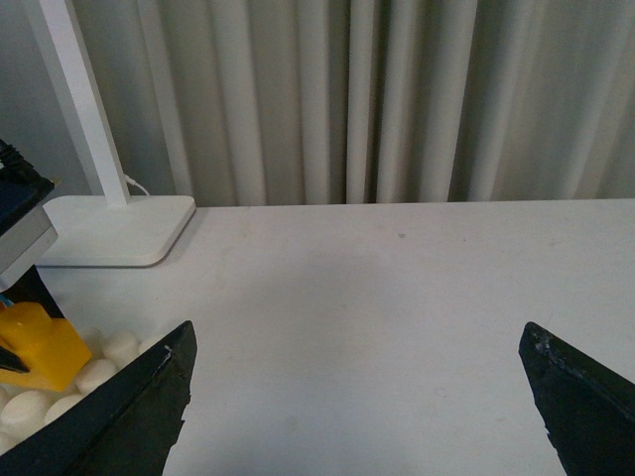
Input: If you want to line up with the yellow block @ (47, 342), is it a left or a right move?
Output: left
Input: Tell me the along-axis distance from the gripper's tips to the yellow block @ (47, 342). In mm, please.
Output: 90
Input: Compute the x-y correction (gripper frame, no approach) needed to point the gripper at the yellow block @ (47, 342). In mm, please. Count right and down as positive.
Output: (-165, 94)
